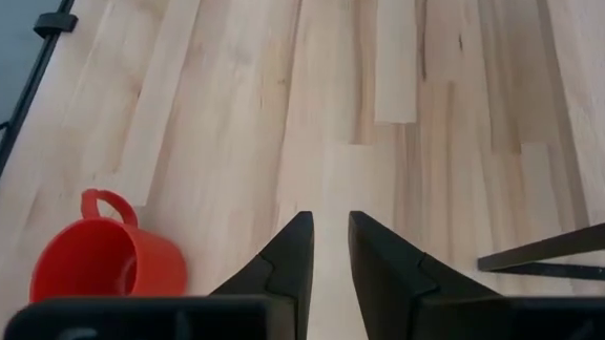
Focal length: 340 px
Work out how far pixel <167, 144> is from the camera's viewpoint. Give it in cm. Answer: The camera is 38.0 cm from pixel <167, 144>.
What's the as-the-crow-flies distance from pixel <88, 136> to pixel <103, 75>? Give it in cm. Answer: Estimated: 8.7 cm.
Looking at this photo, what's the depth of pixel <103, 75>? Give it in cm. Answer: Close to 42.8 cm.
Pixel <157, 64> is how far from the camera? Give it in cm. Answer: Looks like 42.1 cm.
At what distance from the camera does pixel <317, 215> appear? Give it in cm. Answer: Approximately 33.0 cm.
Can you tell me which is farther away, pixel <79, 254> or pixel <88, 136>? Answer: Probably pixel <88, 136>.
How far is pixel <317, 215> from pixel <167, 144>? Give it in cm. Answer: That's roughly 18.7 cm.
What's the z-distance of pixel <446, 55> from the camera? Give it in cm. Answer: About 37.0 cm.
